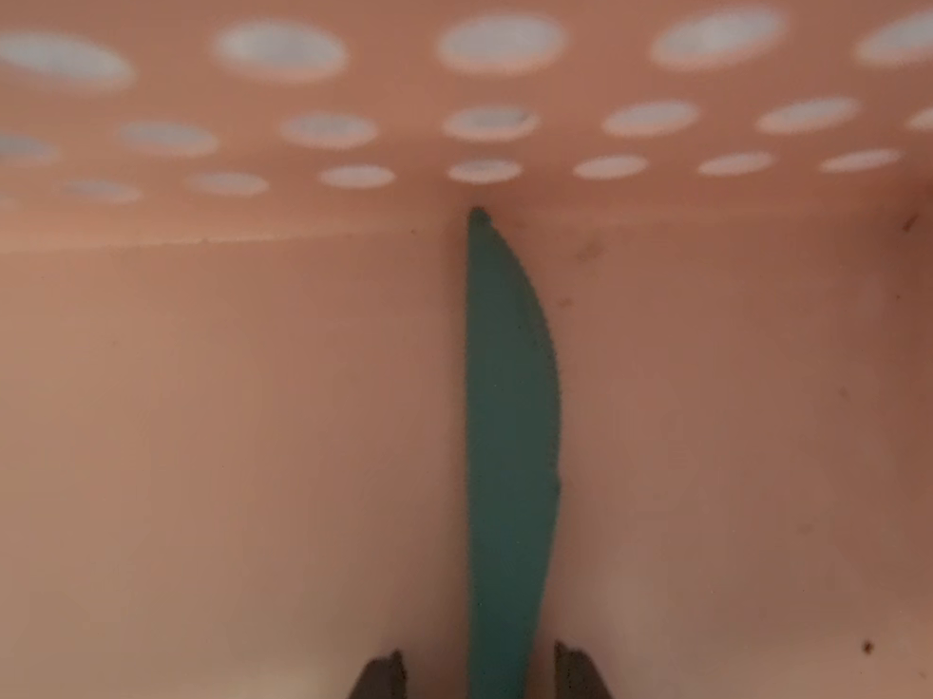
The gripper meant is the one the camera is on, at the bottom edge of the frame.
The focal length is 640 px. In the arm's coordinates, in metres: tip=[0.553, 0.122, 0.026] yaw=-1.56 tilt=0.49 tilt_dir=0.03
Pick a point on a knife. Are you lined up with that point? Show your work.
Knife: at (506, 462)
Where the gripper would land: (467, 688)
Error right in the picture ≈ 0.005 m
Error up in the picture ≈ 0.033 m
Picture right, in the arm's axes = (cos(yaw), sin(yaw)) = (cos(-1.56), sin(-1.56)) = (0.011, -1.000)
Picture up, in the arm's axes = (-sin(yaw), cos(yaw)) = (1.000, 0.011)
Move = error right × picture right + error up × picture up = 0.005 × (0.011, -1.000) + 0.033 × (1.000, 0.011) = (0.033, -0.005) m
Goal = tip + move = (0.553, 0.122) + (0.033, -0.005) = (0.586, 0.117) m
Distance to move = √(0.033² + (-0.005)²) = 0.033 m
Lined up (within 0.02 m)? 0.033 ≥ 0.02, so no
